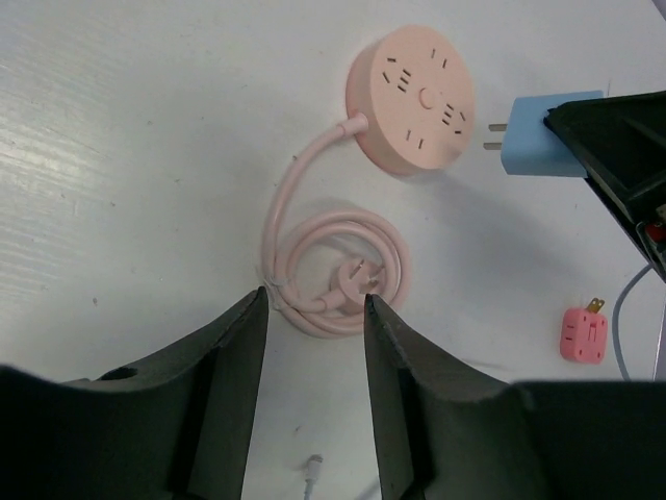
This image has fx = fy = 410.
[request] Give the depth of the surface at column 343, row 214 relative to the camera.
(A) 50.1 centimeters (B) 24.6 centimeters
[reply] B
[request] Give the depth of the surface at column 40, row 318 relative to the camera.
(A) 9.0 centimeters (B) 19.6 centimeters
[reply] B
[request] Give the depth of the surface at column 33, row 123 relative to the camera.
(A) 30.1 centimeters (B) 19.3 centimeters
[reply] B
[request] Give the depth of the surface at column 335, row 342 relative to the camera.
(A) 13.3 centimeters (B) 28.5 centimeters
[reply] B
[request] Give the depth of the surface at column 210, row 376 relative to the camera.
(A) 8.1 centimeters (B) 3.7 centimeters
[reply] A
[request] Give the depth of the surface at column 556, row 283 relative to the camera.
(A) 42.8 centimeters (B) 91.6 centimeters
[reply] A
